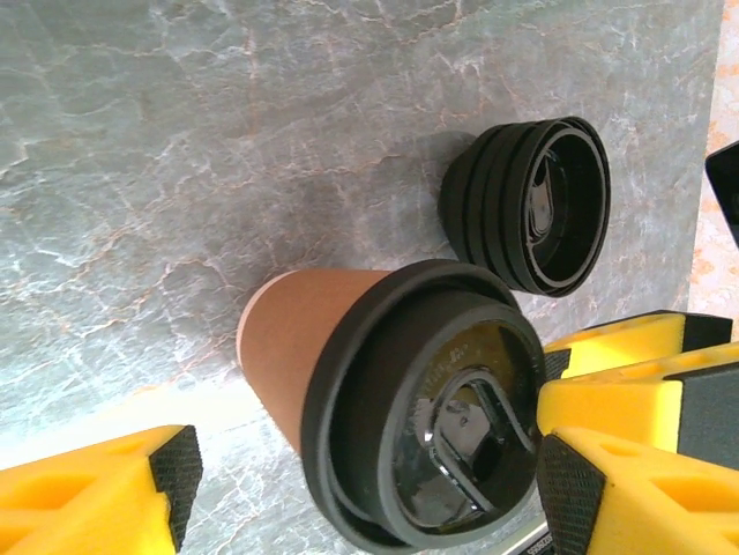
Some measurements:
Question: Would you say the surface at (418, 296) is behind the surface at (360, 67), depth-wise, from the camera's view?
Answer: No.

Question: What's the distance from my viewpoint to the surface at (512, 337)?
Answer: 13.4 cm.

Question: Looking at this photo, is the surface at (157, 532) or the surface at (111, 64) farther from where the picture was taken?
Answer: The surface at (111, 64).

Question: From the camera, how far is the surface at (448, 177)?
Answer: 24.4 cm.

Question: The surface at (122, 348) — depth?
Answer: 16.9 cm.

